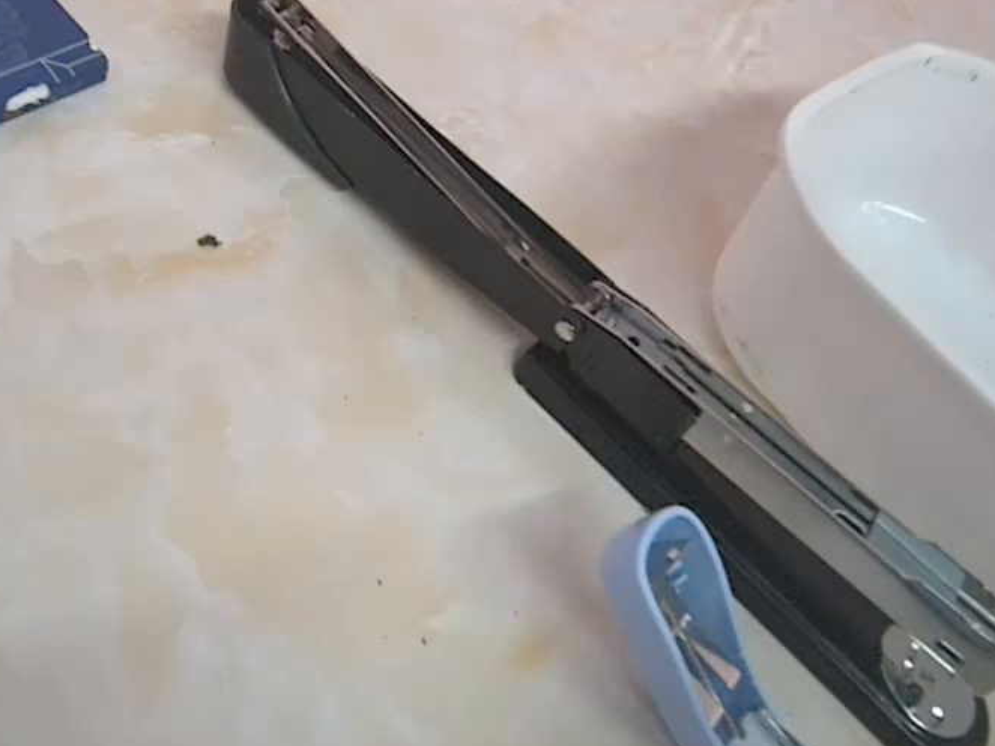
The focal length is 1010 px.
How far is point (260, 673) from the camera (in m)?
0.225
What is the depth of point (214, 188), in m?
0.306
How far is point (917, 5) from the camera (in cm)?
54.1
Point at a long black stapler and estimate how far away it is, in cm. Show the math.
Location: (867, 602)
Edge pixels: (225, 56), (984, 707)
Span in the image = √((984 − 225)² + (707 − 56)²) = 1000 px
Real span ≈ 27.9 cm
Depth = focal length × real span / span in the image = 1010 × 27.9 / 1000 = 28.2 cm
